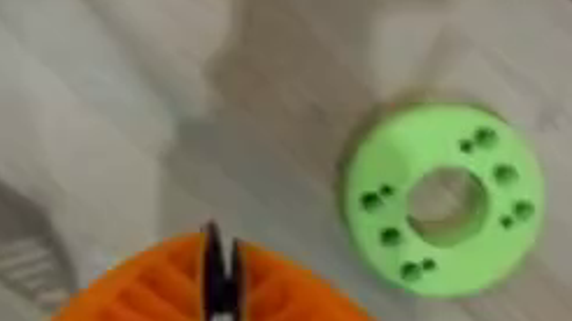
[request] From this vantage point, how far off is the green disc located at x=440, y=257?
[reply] 40 cm
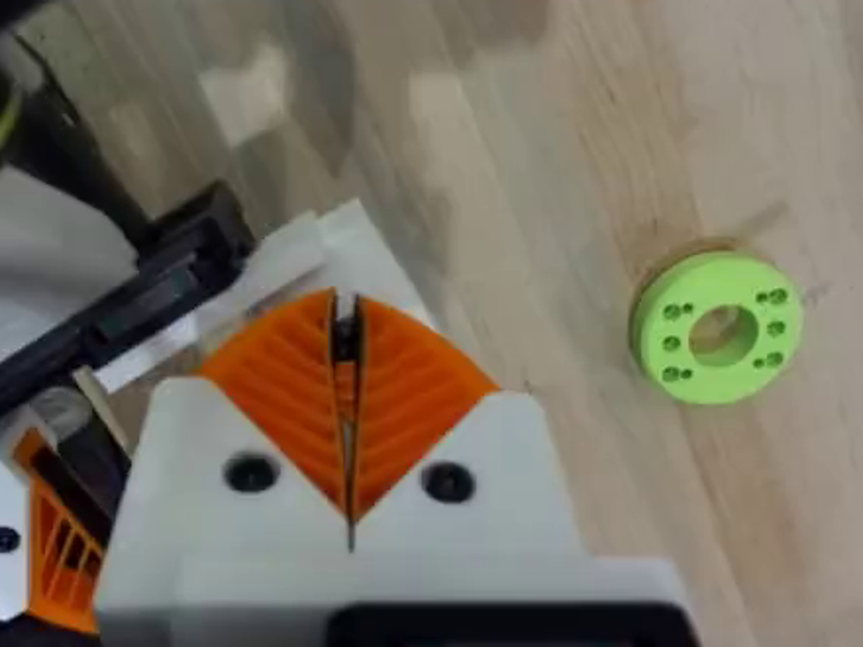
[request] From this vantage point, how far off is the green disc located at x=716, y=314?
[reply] 41 cm
